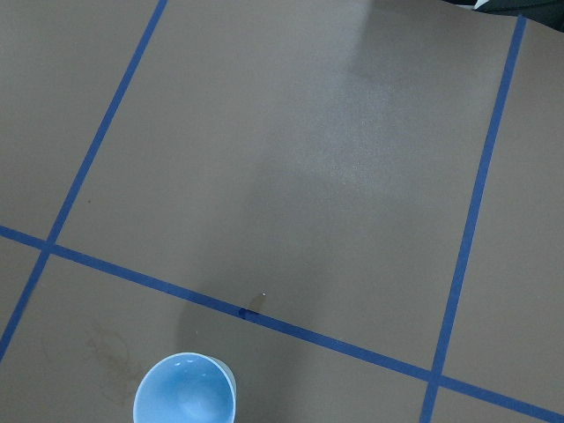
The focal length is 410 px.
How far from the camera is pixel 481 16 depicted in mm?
457

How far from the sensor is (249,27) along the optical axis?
46.2 centimetres

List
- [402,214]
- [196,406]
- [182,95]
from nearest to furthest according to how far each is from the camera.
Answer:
[196,406] < [402,214] < [182,95]

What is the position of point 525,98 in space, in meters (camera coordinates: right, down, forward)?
(0.261, -0.120, 0.434)

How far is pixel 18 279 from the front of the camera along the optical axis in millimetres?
405

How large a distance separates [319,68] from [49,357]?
1.318 feet

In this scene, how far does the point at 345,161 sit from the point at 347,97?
0.07m

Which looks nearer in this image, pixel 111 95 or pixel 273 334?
pixel 273 334

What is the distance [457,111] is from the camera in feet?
1.42

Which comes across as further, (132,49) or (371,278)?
(132,49)

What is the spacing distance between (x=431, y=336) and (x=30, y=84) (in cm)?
50.1

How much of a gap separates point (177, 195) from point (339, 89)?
20.7 centimetres

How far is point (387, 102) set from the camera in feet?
1.43

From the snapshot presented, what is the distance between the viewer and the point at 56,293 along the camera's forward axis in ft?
1.31

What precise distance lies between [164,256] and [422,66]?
13.47 inches

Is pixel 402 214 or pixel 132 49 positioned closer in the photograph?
pixel 402 214

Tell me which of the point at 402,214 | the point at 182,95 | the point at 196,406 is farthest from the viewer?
the point at 182,95

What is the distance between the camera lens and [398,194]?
0.41m

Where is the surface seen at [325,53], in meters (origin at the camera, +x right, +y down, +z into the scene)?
(0.048, -0.174, 0.452)

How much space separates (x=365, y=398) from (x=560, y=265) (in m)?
0.23

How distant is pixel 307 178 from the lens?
421 millimetres

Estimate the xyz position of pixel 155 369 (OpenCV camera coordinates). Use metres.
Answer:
(-0.097, 0.122, 0.311)

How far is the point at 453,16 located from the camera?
45.8 cm
